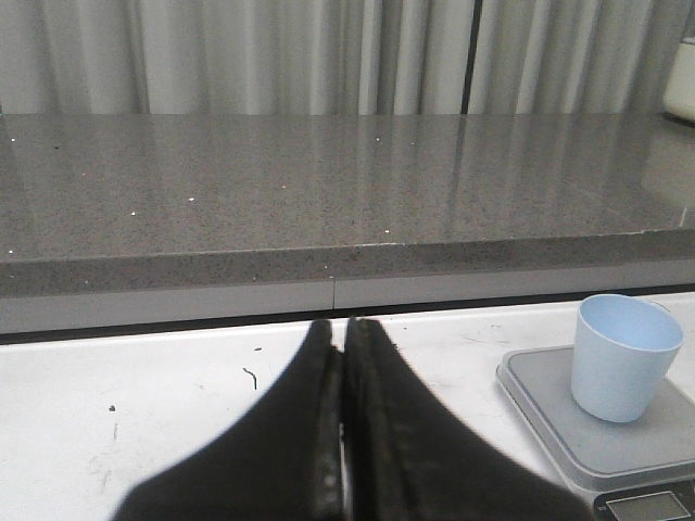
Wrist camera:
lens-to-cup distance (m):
0.409
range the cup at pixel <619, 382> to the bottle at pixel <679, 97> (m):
1.000
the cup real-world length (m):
0.102
